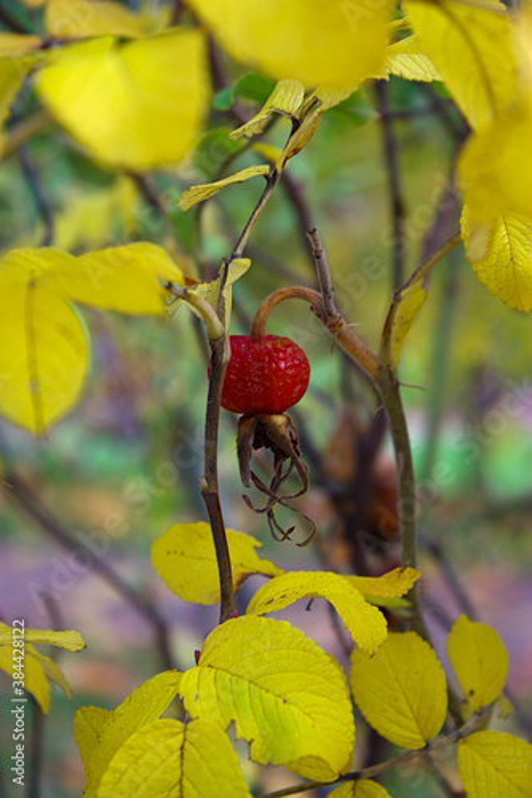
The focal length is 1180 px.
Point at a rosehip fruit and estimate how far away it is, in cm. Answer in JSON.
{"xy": [264, 375], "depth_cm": 27.6}
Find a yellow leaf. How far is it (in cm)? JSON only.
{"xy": [275, 696], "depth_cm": 23.6}
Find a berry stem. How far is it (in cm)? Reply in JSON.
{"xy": [325, 319], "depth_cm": 26.3}
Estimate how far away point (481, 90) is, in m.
0.200
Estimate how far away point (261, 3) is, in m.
0.189
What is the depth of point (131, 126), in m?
0.196
